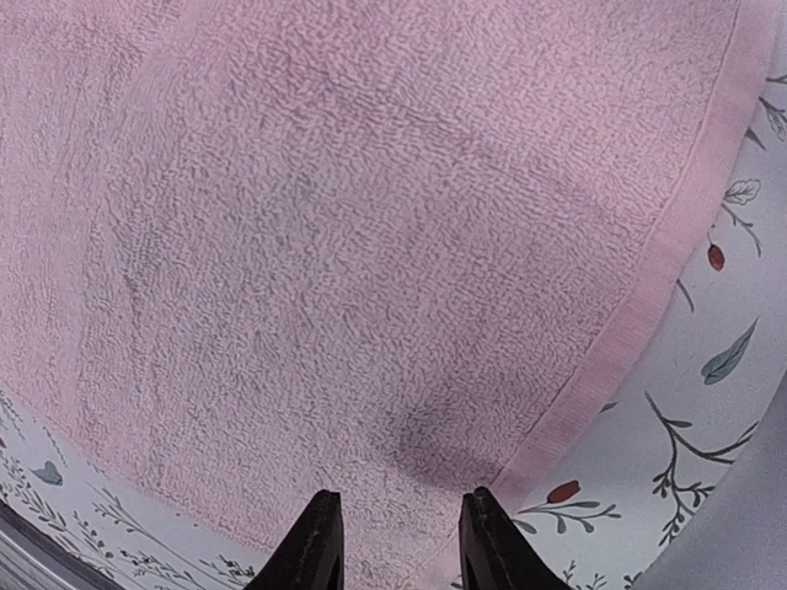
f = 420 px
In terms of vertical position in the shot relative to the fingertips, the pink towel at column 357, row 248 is further up.
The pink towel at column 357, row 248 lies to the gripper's left.
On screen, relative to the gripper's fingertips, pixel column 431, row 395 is higher.
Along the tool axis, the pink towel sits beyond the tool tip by 3.4 centimetres.
